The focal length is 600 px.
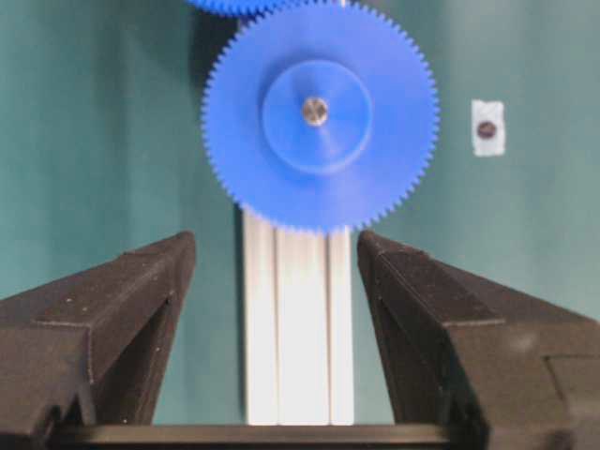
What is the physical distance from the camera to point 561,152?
0.340 m

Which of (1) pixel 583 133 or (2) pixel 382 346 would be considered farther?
(1) pixel 583 133

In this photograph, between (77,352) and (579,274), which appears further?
(579,274)

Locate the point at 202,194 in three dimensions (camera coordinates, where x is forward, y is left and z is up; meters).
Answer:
(0.359, 0.052, 0.016)

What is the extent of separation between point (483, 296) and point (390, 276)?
0.075 feet

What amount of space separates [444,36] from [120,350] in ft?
0.951

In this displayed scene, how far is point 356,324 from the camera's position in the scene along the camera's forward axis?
353 millimetres

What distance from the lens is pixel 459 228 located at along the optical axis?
346 millimetres

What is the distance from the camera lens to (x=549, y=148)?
0.340 meters

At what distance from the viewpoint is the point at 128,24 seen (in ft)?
1.191

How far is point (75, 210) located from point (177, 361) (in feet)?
0.366

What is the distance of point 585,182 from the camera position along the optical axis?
0.339 metres

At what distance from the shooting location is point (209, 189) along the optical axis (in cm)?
35.9

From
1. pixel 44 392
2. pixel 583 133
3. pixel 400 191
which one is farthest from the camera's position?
pixel 583 133

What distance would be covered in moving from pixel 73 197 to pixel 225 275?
10.6 cm

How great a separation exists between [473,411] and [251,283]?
0.270 metres

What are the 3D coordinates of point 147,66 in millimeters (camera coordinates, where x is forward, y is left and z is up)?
(362, 86, 94)

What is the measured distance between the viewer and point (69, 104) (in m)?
0.366

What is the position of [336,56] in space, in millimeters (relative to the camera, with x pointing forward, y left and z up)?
(297, -24, 82)

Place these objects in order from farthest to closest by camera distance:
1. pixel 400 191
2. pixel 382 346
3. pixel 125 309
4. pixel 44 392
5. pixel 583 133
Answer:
pixel 583 133, pixel 400 191, pixel 382 346, pixel 125 309, pixel 44 392

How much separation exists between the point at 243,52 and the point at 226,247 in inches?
4.55

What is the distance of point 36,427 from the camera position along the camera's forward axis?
3.39 inches
